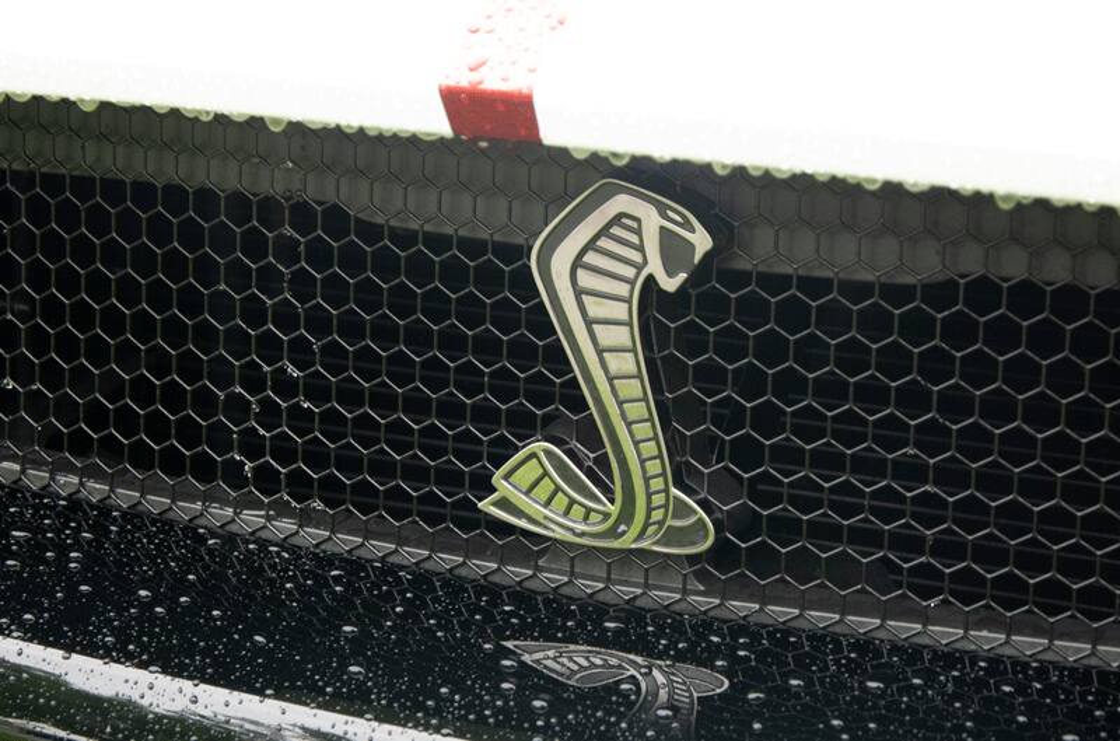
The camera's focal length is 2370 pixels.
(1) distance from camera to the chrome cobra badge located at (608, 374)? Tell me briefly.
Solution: It's 90.9cm away.
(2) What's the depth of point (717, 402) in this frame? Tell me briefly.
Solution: Close to 94.1cm.
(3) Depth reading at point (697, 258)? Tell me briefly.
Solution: Close to 89.8cm.
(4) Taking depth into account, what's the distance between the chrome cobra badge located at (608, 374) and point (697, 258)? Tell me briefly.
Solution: Roughly 5.7cm in a straight line.
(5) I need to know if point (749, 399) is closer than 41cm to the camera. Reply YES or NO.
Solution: NO
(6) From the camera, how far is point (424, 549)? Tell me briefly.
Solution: I'd estimate 98.6cm.
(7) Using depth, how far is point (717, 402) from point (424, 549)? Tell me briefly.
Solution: Best guess: 14.1cm.
